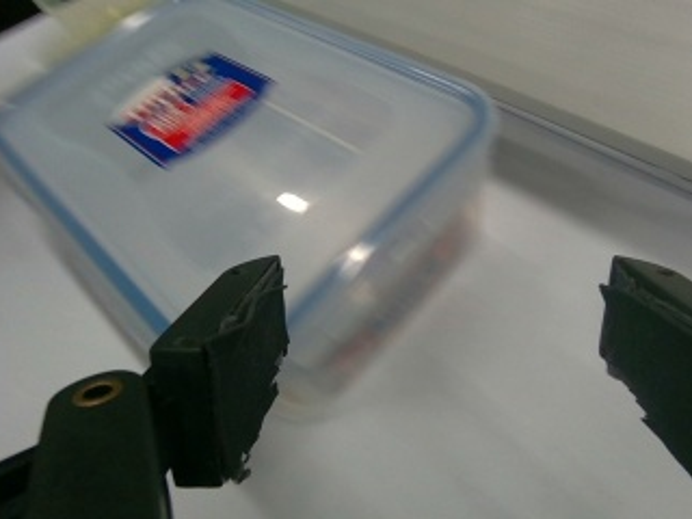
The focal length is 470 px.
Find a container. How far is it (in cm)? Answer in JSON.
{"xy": [234, 139], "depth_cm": 17.0}
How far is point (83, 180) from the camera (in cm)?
17.1
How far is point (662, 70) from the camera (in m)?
0.22
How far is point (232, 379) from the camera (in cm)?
7.1
